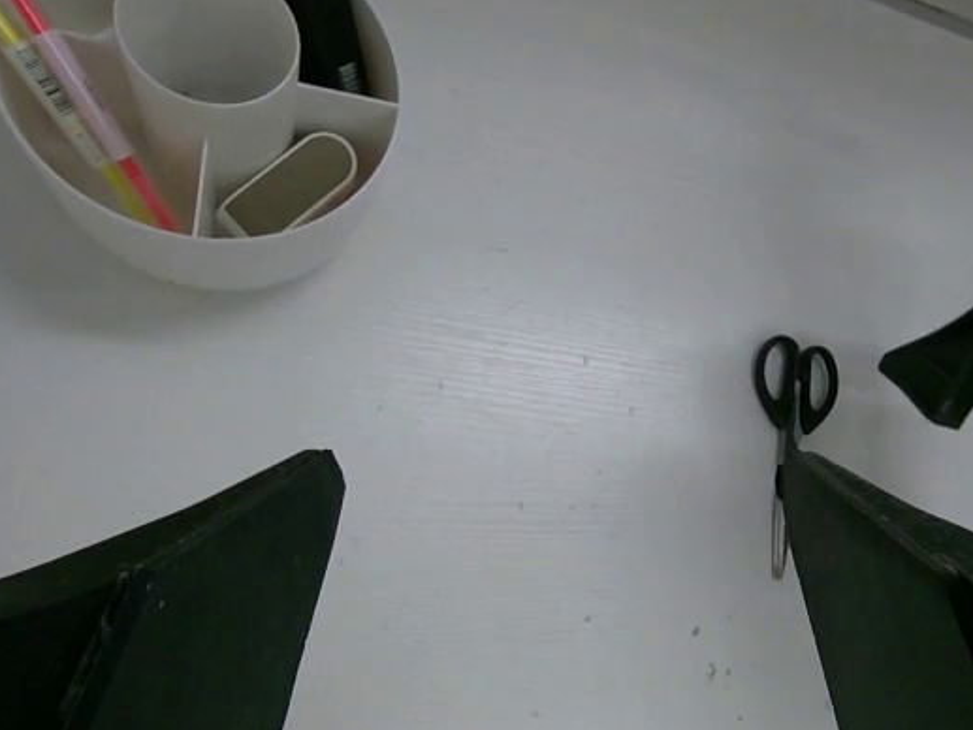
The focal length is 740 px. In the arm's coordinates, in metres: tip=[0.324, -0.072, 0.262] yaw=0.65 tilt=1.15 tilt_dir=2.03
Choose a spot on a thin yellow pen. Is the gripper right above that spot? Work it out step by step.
Thin yellow pen: pixel (15, 46)
Spot straight below the gripper: (386, 520)
Offset right in the image ~ -0.154 m
Offset up in the image ~ 0.162 m
Image right, in the arm's axes = (cos(yaw), sin(yaw)) = (cos(0.65), sin(0.65)) = (0.796, 0.605)
Image up, in the arm's axes = (-sin(yaw), cos(yaw)) = (-0.605, 0.796)
Move = offset right * image right + offset up * image up = -0.154 * (0.796, 0.605) + 0.162 * (-0.605, 0.796) = (-0.221, 0.036) m
Target = tip + move = (0.324, -0.072) + (-0.221, 0.036) = (0.103, -0.036) m
Length of the move = sqrt((-0.221)**2 + 0.036**2) = 0.224 m
Lined up (within 0.02 m)? 0.224 >= 0.02, so no
